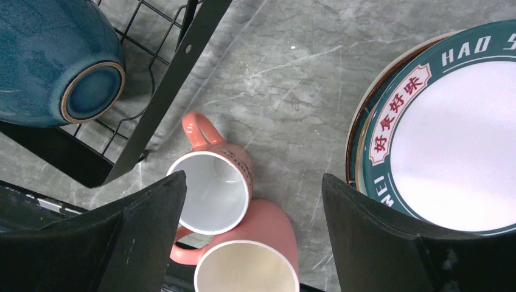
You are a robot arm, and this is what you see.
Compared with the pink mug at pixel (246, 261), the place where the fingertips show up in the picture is higher.
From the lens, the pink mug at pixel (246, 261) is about 221mm away.
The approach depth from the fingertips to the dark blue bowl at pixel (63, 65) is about 75mm.
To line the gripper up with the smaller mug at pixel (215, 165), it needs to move 47mm to the left.
